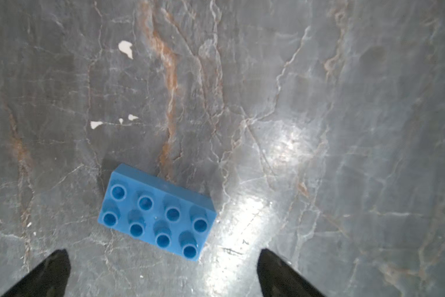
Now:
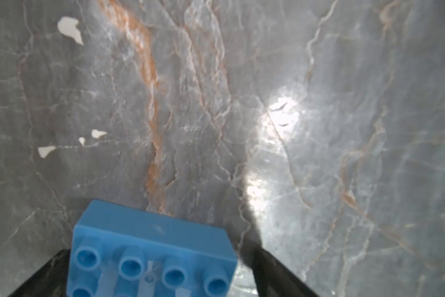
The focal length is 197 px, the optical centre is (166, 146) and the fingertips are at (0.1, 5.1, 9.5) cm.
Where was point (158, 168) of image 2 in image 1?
[170, 146]
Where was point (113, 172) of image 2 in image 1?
[138, 145]
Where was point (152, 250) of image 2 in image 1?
[161, 195]
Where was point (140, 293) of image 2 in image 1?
[149, 224]
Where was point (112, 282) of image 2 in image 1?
[131, 214]
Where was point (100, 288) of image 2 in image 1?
[122, 219]
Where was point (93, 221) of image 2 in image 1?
[124, 172]
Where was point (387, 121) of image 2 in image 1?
[329, 135]
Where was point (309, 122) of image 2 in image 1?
[275, 129]
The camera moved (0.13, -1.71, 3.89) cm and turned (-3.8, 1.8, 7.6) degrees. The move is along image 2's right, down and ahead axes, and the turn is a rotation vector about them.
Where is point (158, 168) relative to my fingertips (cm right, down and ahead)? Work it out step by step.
In image 1: (170, 146)
Lens distortion: small
Without the rotation = (170, 146) rotated by (3.8, -1.8, -7.6) degrees = (163, 133)
Disparity in y = 133 - 168 = -35 px
Pixels from centre = 133 - 146 = -13 px
Depth = (focal length * move down - pixels from centre * move ahead) / disparity = (197 * (-1.71) - (-13) * 3.89) / (-35) = (-336.87 - (-50.57)) / (-35) = -286.3 / (-35) = 8.2 cm
Right of the camera = (x - centre x) * depth / focal length = (158 - 166) * 8.2 / 197 = -0.3 cm
Down from the camera = (y - centre y) * depth / focal length = (168 - 146) * 8.2 / 197 = 0.9 cm
From the fingertips = (right, down, depth) - fingertips = (-0.3, 0.9, 8.2) - (0.1, 5.1, 9.5) = (-0.4, -4.2, -1.3) cm
If I closed now, would that point be between the fingertips? no
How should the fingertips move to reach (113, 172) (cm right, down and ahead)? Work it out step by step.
In image 1: (138, 145)
Lens distortion: small
Without the rotation = (138, 145) rotated by (3.8, -1.8, -7.6) degrees = (131, 136)
Disparity in y = 136 - 172 = -36 px
Pixels from centre = 136 - 146 = -10 px
Depth = (focal length * move down - pixels from centre * move ahead) / disparity = (197 * (-1.71) - (-10) * 3.89) / (-36) = (-336.87 - (-38.9)) / (-36) = -297.97 / (-36) = 8.3 cm
Right of the camera = (x - centre x) * depth / focal length = (113 - 166) * 8.3 / 197 = -2.2 cm
Down from the camera = (y - centre y) * depth / focal length = (172 - 146) * 8.3 / 197 = 1.1 cm
From the fingertips = (right, down, depth) - fingertips = (-2.2, 1.1, 8.3) - (0.1, 5.1, 9.5) = (-2.3, -4.0, -1.2) cm
If I closed now, would that point be between the fingertips? no
